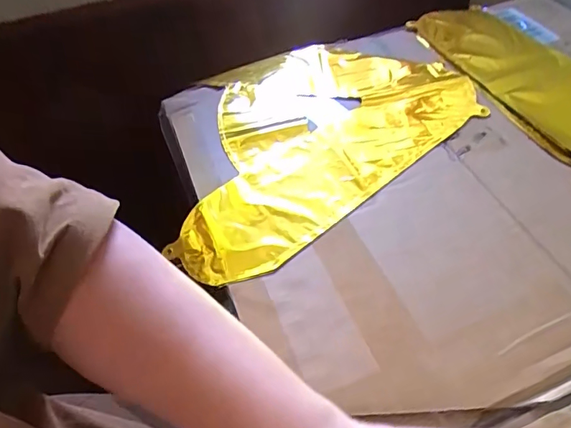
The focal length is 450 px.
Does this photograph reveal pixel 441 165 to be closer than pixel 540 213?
No

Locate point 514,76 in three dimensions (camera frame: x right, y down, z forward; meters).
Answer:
(0.276, -0.165, 0.529)

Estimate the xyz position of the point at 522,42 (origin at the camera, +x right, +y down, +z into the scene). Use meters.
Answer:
(0.312, -0.225, 0.577)

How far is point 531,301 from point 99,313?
0.983 ft

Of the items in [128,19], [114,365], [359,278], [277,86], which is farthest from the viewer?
[277,86]

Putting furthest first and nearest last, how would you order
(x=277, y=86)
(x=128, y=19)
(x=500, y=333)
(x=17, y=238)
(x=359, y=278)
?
(x=277, y=86) > (x=128, y=19) > (x=359, y=278) > (x=500, y=333) > (x=17, y=238)

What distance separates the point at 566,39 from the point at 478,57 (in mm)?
143

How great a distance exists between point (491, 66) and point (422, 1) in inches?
22.22

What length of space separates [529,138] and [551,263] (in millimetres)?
160

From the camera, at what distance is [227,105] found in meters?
0.535

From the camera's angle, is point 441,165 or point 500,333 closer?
point 500,333

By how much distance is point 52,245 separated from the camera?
0.233 m

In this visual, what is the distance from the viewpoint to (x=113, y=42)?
0.555 meters

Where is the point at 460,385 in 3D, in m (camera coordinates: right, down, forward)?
(0.118, 0.115, 0.298)

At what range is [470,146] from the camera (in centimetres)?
45.3

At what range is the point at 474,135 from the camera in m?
0.463

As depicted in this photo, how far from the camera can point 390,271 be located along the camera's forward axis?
1.196 ft

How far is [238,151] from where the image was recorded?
47.6 cm

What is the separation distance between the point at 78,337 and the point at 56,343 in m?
0.012

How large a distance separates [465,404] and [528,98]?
367 millimetres

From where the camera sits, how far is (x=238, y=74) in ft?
1.908

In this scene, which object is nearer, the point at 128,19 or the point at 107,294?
the point at 107,294

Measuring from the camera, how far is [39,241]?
228 mm
